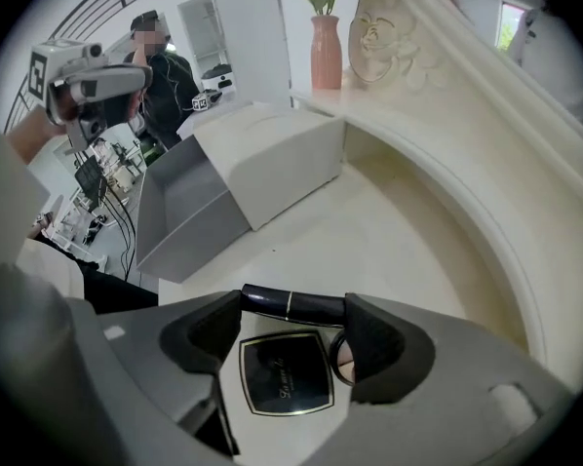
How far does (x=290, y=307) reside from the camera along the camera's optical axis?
9.3cm

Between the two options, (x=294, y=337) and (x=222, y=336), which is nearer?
(x=222, y=336)

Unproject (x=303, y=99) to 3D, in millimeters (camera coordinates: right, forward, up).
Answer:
(19, 176, 203)

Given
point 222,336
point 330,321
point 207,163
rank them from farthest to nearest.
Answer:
point 207,163
point 330,321
point 222,336

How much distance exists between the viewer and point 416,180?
18.4 cm

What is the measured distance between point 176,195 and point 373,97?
15.01 inches

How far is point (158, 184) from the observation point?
0.23 meters

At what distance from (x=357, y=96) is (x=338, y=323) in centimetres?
29.5

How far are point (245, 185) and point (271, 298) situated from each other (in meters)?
0.09

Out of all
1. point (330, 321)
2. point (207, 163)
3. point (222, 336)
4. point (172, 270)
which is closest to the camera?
point (222, 336)

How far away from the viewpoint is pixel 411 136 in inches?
3.66

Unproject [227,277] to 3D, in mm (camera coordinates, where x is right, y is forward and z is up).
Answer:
(-68, 148, -48)

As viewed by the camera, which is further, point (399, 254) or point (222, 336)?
point (399, 254)

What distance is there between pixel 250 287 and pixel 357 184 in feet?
0.61

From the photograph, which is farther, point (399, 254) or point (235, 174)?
point (399, 254)

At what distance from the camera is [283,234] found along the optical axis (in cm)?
16.6

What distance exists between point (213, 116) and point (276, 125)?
179 millimetres

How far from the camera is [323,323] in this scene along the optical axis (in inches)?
3.55

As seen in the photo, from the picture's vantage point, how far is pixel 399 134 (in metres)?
0.10

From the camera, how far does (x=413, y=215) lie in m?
0.16

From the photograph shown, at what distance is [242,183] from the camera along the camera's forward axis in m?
0.12

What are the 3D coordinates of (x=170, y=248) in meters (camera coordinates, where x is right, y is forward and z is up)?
(-0.110, 0.112, -0.015)

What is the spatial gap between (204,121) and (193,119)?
684 mm
